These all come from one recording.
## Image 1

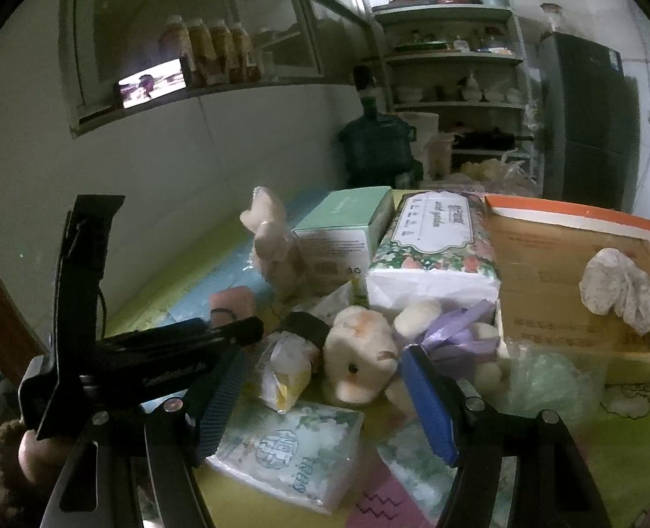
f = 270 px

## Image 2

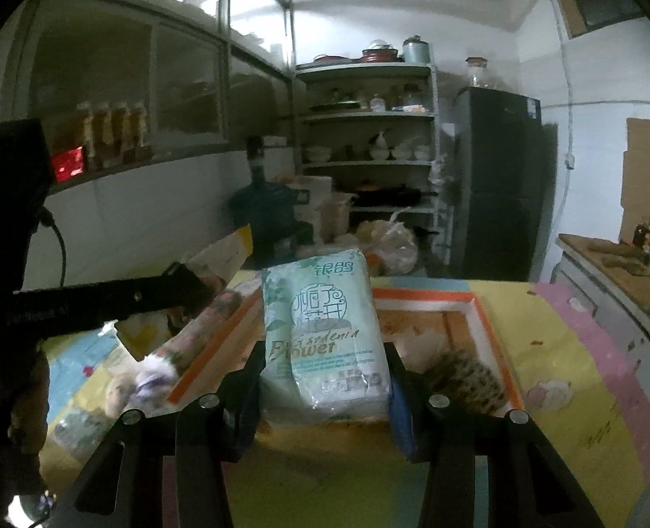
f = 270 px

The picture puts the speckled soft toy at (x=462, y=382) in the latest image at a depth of 19 centimetres.
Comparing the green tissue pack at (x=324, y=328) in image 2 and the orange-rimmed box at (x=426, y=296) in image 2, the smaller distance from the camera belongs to the green tissue pack.
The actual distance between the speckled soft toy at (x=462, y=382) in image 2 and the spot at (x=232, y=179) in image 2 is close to 113 centimetres.
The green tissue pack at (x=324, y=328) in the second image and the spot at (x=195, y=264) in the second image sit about 10 centimetres from each other.
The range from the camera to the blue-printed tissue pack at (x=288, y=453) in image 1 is 11 centimetres.
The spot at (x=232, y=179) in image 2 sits 108 centimetres from the camera.
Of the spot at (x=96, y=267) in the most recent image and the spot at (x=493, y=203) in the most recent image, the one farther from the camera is the spot at (x=493, y=203) in the most recent image.
